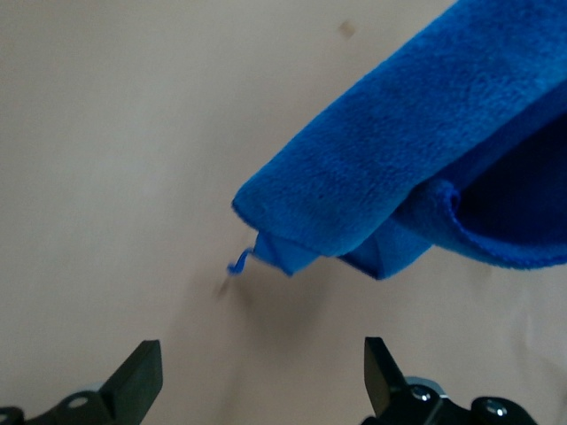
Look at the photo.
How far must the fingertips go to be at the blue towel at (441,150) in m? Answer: about 0.118 m
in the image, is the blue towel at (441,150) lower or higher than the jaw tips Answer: higher
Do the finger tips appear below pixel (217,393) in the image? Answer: no
